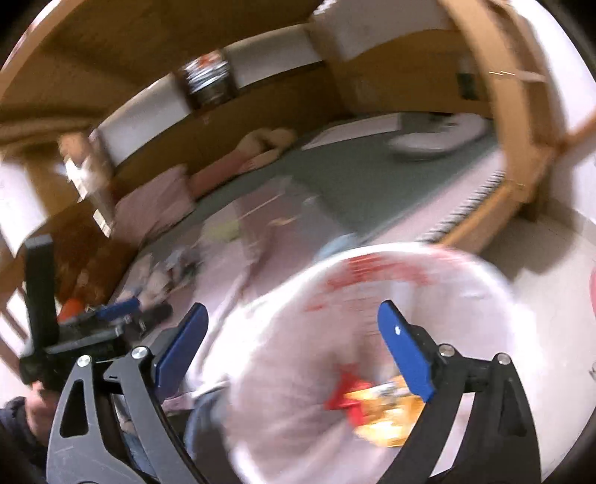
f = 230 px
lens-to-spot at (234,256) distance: 521 mm
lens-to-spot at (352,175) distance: 625 mm
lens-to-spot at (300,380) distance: 251 mm
